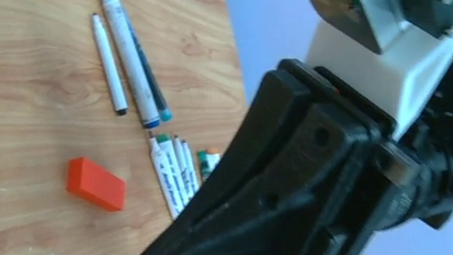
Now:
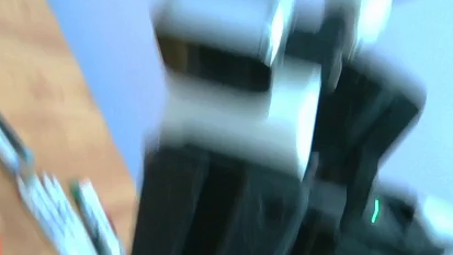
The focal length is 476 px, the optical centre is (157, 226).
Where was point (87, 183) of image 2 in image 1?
[214, 154]
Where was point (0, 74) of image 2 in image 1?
[157, 25]
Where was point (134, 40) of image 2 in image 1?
[297, 12]
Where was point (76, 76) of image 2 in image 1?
[227, 39]
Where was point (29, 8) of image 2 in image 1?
out of view
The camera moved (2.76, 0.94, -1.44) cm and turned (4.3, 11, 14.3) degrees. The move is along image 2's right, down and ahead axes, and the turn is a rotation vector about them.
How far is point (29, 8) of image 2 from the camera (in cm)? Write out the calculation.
Match in image 1: out of view, so can't triangulate
Depth ≈ 64.3 cm
